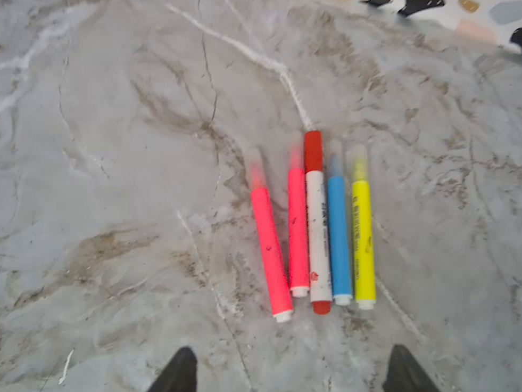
How far is the blue pen at pixel (337, 186) from my fingertips? Answer: About 0.220 metres
How far is the red cap at pixel (312, 140) from my fingertips? Answer: About 0.238 metres
How far is the yellow pen at pixel (358, 153) from my fingertips? Answer: About 0.249 metres
